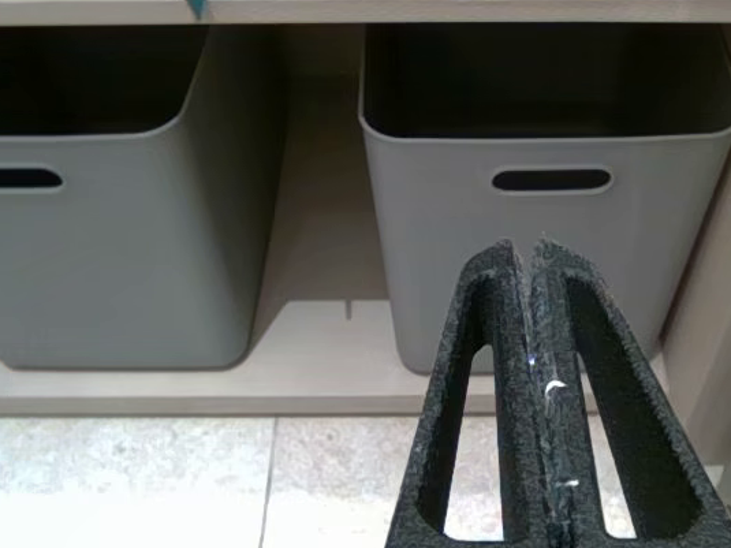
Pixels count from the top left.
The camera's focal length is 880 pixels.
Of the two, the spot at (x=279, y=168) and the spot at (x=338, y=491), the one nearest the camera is the spot at (x=338, y=491).
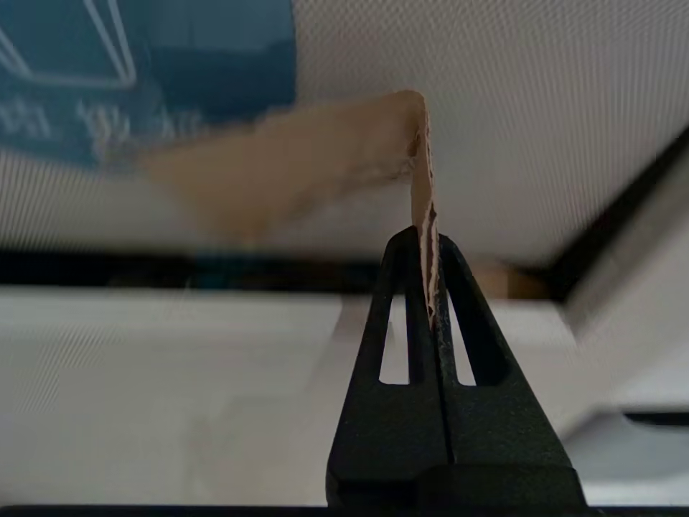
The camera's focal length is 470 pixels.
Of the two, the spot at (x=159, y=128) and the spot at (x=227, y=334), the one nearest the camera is the spot at (x=159, y=128).
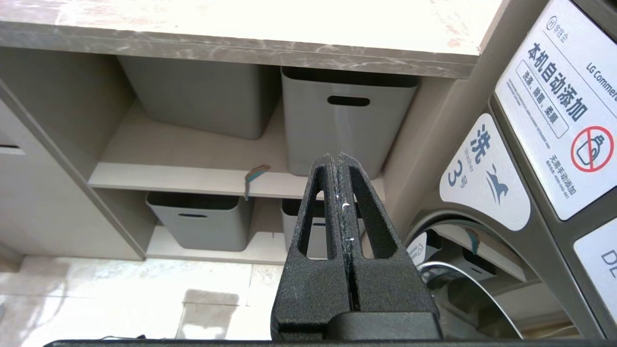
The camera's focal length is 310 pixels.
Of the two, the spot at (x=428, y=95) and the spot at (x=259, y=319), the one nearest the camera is the spot at (x=428, y=95).
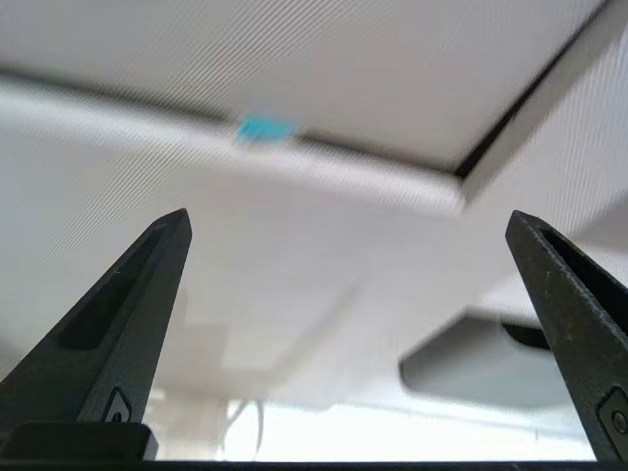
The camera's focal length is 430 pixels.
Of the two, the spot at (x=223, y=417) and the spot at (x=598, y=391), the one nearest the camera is the spot at (x=598, y=391).
